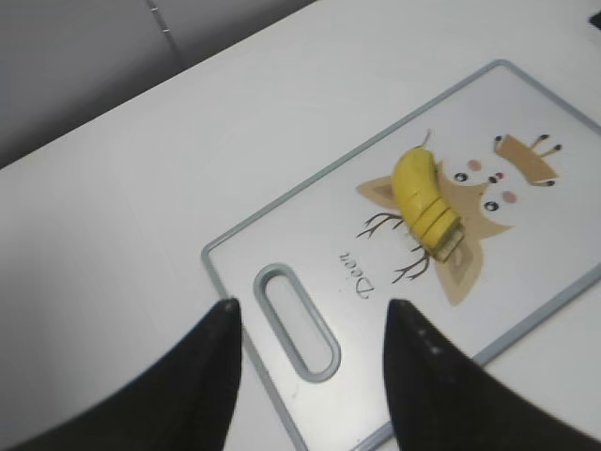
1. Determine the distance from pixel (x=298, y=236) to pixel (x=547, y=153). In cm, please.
23.1 cm
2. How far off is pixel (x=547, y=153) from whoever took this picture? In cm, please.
40.9 cm
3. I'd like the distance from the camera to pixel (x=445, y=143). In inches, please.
17.1 in
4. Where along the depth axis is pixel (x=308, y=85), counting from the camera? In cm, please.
51.3 cm
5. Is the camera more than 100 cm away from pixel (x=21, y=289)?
no
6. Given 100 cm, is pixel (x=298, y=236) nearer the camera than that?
yes
